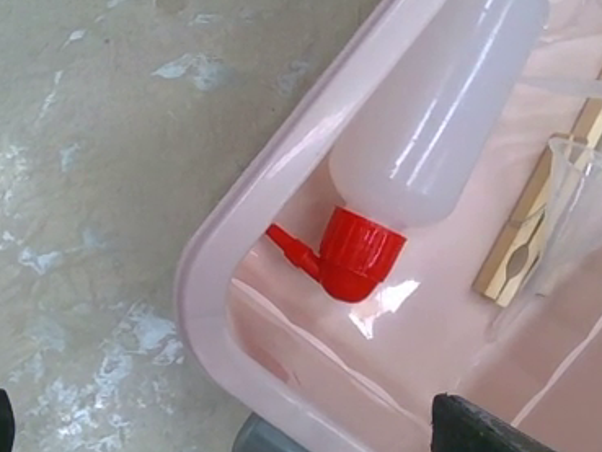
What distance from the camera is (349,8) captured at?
1.096 feet

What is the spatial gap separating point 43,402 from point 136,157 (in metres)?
0.125

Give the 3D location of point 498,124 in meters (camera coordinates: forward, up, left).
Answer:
(0.362, 0.049, -0.097)

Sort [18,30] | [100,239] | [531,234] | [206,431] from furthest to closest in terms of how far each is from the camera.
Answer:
[531,234] > [206,431] > [100,239] > [18,30]

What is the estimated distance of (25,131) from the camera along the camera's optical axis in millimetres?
304

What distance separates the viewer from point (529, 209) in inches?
14.45

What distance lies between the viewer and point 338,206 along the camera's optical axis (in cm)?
34.3

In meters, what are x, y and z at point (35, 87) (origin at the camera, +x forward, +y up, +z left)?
(0.303, 0.060, 0.116)

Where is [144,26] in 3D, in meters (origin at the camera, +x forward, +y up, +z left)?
(0.311, 0.086, 0.069)

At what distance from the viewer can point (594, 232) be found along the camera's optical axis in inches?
14.99

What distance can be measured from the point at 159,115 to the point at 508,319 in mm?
209

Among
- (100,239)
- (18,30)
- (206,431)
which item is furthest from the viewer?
(206,431)

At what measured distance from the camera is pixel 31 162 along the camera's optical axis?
307 millimetres

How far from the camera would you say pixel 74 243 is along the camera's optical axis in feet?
1.038

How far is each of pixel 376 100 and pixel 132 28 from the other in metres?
0.110

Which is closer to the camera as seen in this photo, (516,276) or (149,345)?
(149,345)

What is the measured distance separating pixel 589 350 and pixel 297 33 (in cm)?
20.5

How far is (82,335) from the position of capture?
1.061 ft

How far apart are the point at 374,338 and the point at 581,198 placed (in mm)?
129

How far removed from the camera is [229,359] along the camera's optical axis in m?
0.191

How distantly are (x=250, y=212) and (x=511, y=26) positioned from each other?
16.5 cm
